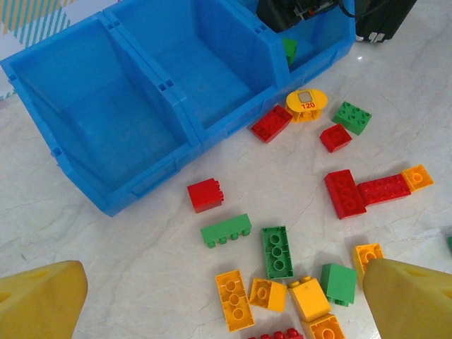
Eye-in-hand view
**Tell me the gap between the fingertips and the green lego at pixel (350,116).
Options: 40.1 centimetres | 16.4 centimetres | 62.7 centimetres | 25.6 centimetres**
40.1 centimetres

**Sideways and up-down adjustment to point the claw at the yellow brick at pixel (313,305)?
Options: 10.4 centimetres right; 20.5 centimetres down | 10.4 centimetres right; 20.5 centimetres up | 10.4 centimetres left; 20.5 centimetres up | 10.4 centimetres left; 20.5 centimetres down**
10.4 centimetres right; 20.5 centimetres down

**I need the approach-axis distance from the fingertips to the yellow brick at pixel (313,305).
Options: 14.7 centimetres | 6.8 centimetres | 3.1 centimetres**
14.7 centimetres

**How far is the long green brick at pixel (219,232) in front of your fingers, counting only the direction they point?
Options: 12.4 centimetres | 36.5 centimetres | 21.3 centimetres | 7.2 centimetres**
21.3 centimetres

**how much left or right till im lined up with the long green brick at pixel (219,232)
Answer in centimetres.**
0.4 centimetres left.

